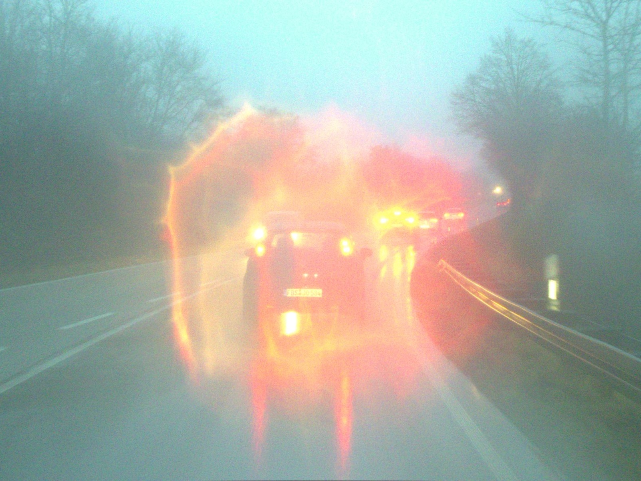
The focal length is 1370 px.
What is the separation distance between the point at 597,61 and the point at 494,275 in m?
17.8

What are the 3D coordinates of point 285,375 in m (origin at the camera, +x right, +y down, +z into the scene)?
(-0.43, 1.69, 17.28)

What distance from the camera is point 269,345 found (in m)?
17.4

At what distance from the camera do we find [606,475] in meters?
8.19

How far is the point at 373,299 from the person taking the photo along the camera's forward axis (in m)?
17.2

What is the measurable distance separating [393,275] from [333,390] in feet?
5.35

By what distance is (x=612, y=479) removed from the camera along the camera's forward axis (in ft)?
26.0

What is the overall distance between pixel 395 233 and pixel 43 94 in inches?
834

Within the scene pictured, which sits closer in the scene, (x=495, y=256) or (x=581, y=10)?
(x=495, y=256)

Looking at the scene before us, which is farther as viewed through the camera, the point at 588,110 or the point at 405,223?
the point at 405,223

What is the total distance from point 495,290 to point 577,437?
3.93 meters

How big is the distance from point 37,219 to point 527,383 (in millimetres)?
33321

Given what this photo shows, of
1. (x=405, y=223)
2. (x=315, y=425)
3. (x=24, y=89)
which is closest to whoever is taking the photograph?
(x=315, y=425)

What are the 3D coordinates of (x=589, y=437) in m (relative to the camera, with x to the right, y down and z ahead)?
(1.81, 1.32, 9.25)

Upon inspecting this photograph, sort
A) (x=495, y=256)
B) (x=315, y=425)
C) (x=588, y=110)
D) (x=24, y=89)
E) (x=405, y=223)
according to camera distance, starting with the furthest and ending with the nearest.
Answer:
(x=405, y=223) → (x=24, y=89) → (x=588, y=110) → (x=315, y=425) → (x=495, y=256)

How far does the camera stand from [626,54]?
92.6 ft

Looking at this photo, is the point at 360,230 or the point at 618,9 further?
the point at 618,9

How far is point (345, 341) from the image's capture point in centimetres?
1730

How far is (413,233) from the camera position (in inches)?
2562

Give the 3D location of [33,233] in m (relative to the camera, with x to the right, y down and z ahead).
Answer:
(-9.21, -0.24, 44.02)

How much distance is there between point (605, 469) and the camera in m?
8.30

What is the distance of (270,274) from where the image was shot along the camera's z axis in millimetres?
17332

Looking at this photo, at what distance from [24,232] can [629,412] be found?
1291 inches
